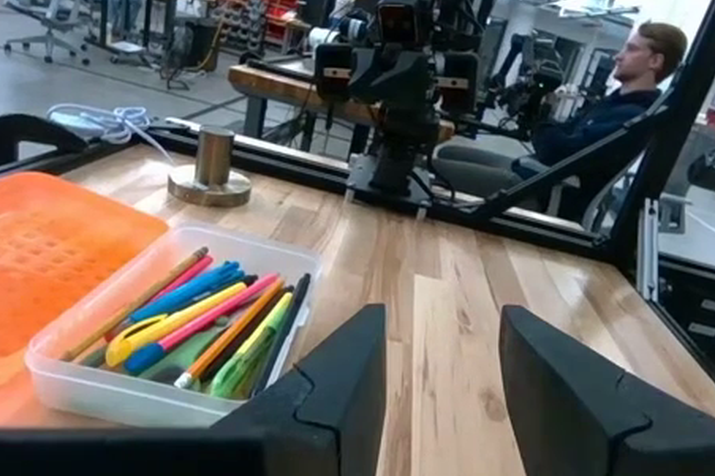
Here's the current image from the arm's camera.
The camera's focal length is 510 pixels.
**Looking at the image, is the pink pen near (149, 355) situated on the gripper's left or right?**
Left.

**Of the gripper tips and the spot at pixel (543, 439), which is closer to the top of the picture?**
The gripper tips.

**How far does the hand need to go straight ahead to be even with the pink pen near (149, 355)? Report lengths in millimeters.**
Roughly 173 millimeters.

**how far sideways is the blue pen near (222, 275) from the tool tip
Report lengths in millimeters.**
163 millimeters left.

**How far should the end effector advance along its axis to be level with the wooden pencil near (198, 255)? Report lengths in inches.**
Roughly 12.6 inches.

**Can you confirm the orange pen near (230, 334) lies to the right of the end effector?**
Nope.

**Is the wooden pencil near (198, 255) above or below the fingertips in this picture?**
Above.

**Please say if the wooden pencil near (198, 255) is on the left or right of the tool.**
Left.

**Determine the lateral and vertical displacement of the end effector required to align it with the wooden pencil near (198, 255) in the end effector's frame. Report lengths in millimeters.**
191 millimeters left; 108 millimeters down.

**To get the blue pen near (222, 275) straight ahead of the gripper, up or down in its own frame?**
Down.

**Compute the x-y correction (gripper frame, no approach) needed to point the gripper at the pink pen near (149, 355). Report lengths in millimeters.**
167 millimeters left; 116 millimeters down.

